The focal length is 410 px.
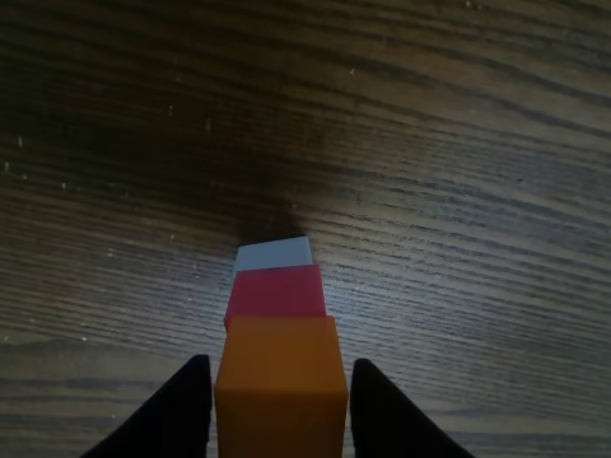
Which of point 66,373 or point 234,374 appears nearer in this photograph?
point 234,374

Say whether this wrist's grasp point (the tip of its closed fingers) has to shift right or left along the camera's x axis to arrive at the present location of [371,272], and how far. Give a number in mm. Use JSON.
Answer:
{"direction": "right", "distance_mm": 31}

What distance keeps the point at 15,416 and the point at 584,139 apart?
251mm

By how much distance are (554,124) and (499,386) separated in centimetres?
10.7

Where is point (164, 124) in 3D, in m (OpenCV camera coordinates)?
(-0.047, -0.035, 0.135)

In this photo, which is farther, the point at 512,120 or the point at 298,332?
the point at 512,120

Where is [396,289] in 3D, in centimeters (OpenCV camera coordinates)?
(3.4, 2.3, 16.0)

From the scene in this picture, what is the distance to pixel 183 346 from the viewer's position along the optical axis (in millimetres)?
164

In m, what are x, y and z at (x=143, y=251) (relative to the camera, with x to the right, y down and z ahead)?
(-0.061, 0.008, 0.149)

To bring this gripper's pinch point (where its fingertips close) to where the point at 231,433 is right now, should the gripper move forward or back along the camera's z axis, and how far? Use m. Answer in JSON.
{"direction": "back", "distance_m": 0.017}

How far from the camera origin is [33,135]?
13.3 cm

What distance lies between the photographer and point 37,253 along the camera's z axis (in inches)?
5.81

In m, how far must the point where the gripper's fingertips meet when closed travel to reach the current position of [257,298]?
0.02

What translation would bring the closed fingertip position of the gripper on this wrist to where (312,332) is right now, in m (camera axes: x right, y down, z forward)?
(0.008, -0.012, -0.002)

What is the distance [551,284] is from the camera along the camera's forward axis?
0.532 ft

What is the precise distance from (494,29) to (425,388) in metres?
0.14

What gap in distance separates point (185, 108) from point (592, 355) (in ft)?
0.60

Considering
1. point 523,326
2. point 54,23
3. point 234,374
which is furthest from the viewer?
point 523,326

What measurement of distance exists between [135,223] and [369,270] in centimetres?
8.8

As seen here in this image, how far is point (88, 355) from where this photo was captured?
0.16 m

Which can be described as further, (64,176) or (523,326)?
(523,326)

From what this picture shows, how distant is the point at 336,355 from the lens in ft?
0.29

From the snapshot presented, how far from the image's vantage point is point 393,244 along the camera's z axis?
0.15 metres

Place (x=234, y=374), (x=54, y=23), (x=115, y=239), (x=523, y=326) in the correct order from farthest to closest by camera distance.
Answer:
(x=523, y=326)
(x=115, y=239)
(x=54, y=23)
(x=234, y=374)

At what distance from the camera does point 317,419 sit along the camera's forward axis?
0.263 ft

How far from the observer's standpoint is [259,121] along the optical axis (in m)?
0.14

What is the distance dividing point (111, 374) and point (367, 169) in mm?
134
